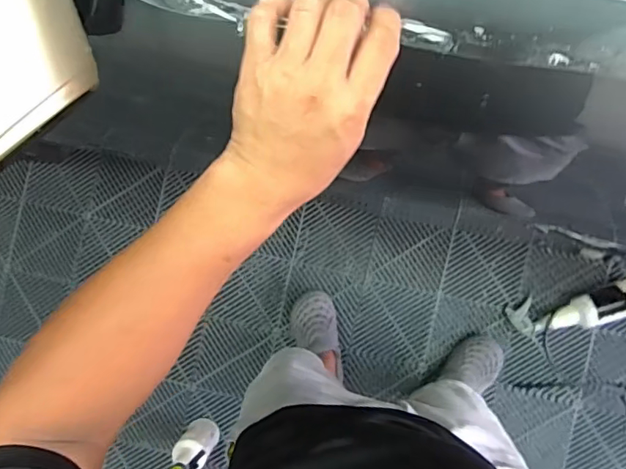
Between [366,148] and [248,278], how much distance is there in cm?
45.7

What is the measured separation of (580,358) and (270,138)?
4.113 ft

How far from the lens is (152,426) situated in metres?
1.352

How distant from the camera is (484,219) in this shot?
1.326 meters

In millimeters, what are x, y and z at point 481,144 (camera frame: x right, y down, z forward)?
(405, -215, 1286)

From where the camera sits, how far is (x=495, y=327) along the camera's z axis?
133.3 centimetres

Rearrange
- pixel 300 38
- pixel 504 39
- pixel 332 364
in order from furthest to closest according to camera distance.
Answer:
pixel 332 364
pixel 504 39
pixel 300 38

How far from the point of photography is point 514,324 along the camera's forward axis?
1322 millimetres

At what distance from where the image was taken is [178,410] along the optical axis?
1.365m

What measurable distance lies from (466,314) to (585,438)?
1.355ft

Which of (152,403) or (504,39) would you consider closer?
(504,39)

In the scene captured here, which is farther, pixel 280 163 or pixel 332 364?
pixel 332 364

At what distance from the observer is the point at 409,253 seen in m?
1.358

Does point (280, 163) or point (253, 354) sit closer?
point (280, 163)

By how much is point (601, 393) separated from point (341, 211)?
77.2cm

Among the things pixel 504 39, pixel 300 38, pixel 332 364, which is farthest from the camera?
pixel 332 364

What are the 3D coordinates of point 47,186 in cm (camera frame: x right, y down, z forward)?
(-79.5, -14.4, 151.2)

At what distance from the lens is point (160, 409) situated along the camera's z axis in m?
1.355

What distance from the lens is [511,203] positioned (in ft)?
4.302

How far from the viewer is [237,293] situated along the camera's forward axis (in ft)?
4.515

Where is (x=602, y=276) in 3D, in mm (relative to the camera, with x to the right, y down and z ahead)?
(683, 101, 1272)

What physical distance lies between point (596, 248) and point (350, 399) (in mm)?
887

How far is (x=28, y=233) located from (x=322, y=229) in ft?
2.950
